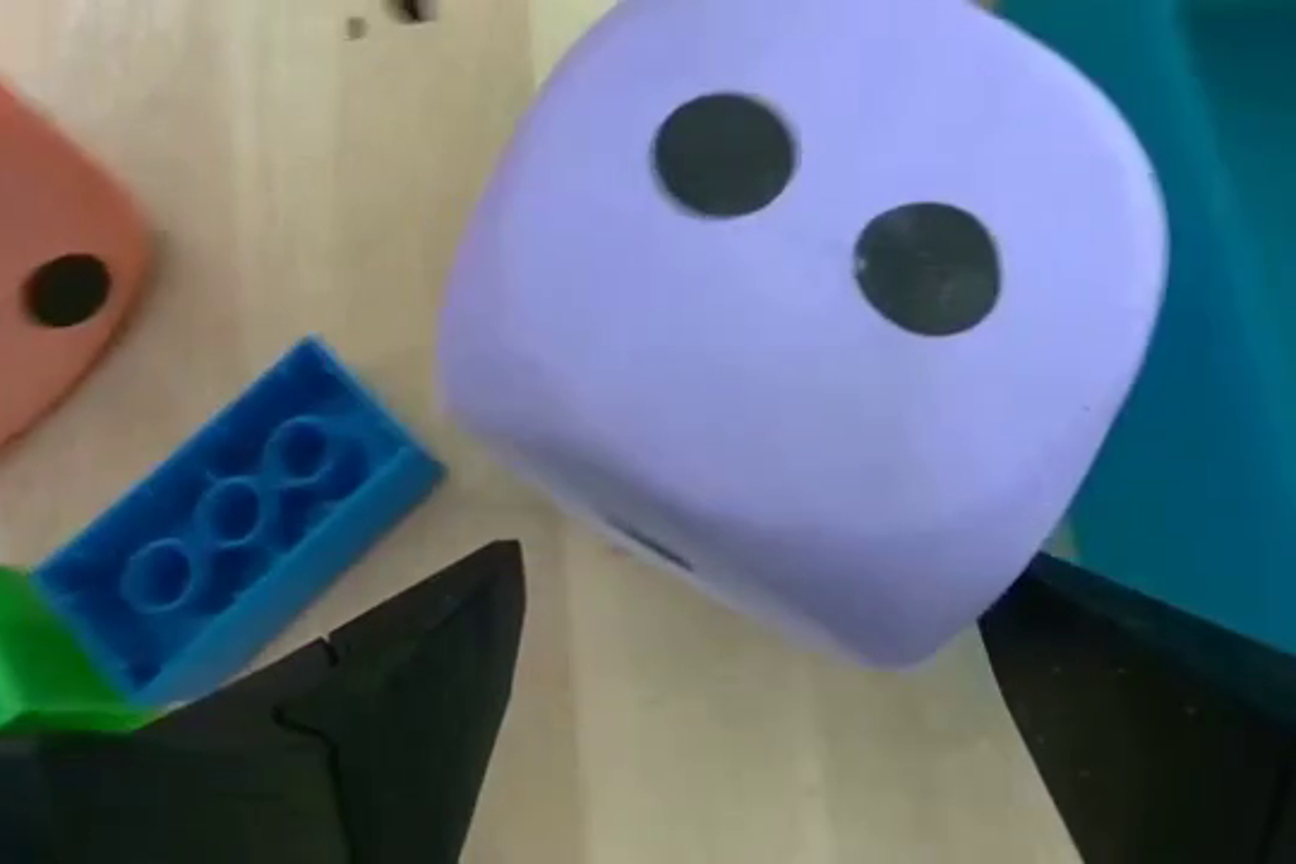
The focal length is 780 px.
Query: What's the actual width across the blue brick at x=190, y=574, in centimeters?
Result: Best guess: 3.5 centimeters.
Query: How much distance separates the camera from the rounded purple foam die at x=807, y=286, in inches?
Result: Maybe 3.1 inches.
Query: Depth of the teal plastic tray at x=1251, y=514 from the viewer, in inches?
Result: 4.2 inches from the camera.
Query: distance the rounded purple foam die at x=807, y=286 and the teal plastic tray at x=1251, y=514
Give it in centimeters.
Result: It's about 7.7 centimeters.
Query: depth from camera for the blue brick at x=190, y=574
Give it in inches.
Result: Roughly 5.3 inches from the viewpoint.
